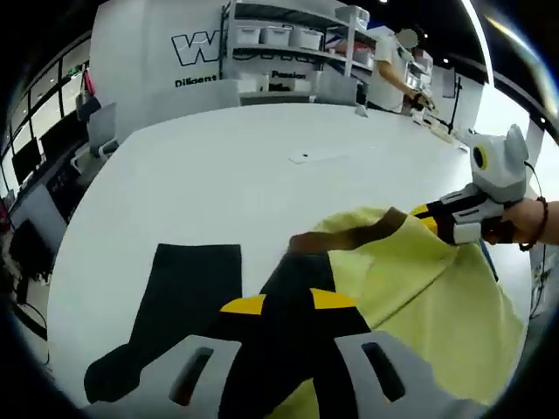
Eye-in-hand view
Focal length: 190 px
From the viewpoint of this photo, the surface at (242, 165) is 294 millimeters away.
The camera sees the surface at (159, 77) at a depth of 1374 millimeters.
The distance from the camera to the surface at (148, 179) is 260 millimeters.
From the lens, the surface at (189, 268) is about 148 millimeters away.
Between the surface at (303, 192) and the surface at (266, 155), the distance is 125 millimeters.
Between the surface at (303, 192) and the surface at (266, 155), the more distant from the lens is the surface at (266, 155).
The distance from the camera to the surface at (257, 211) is 212 millimeters.
